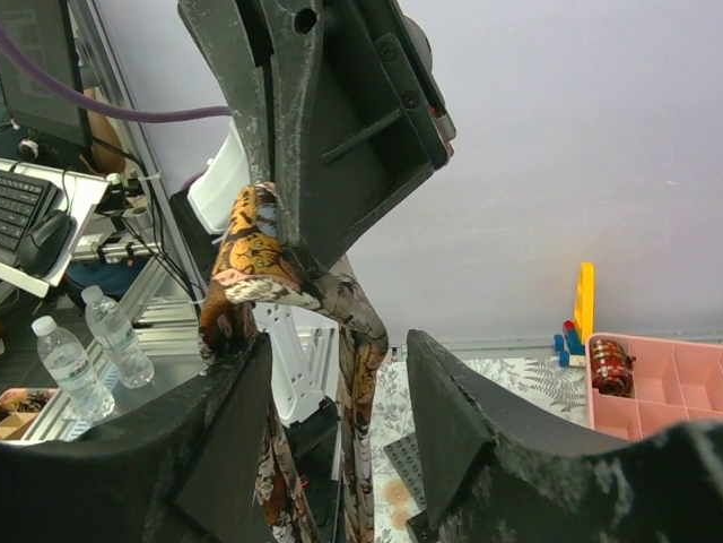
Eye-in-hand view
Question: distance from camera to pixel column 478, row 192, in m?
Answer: Pixel column 478, row 192 sits about 0.804 meters away.

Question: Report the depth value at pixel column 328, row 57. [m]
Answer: It's roughly 0.169 meters from the lens.

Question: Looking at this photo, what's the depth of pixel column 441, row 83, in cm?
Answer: Depth: 71.1 centimeters.

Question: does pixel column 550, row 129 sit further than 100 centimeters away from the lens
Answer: No

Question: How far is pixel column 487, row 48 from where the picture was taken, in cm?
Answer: It's roughly 67.9 centimeters from the lens.

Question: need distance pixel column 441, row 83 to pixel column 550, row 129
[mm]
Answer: Just about 179 millimeters.

